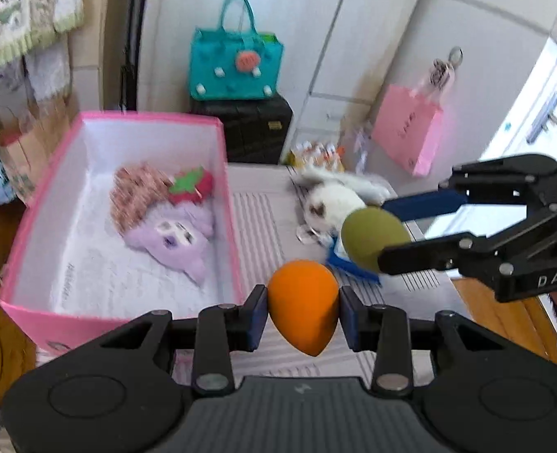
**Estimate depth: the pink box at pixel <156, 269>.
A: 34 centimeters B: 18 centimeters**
A

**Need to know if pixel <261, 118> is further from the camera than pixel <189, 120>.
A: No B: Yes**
B

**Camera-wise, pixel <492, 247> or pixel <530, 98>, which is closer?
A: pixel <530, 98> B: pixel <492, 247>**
B

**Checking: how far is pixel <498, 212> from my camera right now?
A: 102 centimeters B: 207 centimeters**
A

